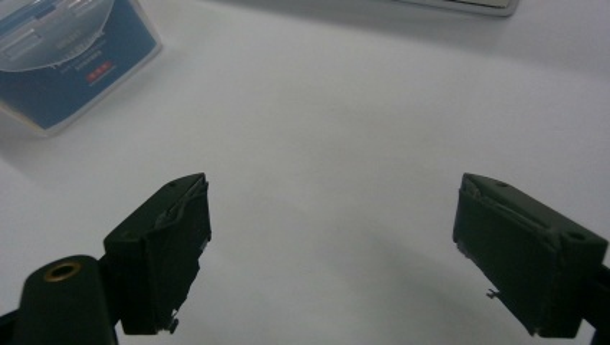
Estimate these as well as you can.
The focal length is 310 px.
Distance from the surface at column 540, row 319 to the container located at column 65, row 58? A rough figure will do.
0.27 m.
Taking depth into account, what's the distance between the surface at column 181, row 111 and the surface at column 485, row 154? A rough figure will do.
0.18 m.
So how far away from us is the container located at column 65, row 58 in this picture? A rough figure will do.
0.20 m.
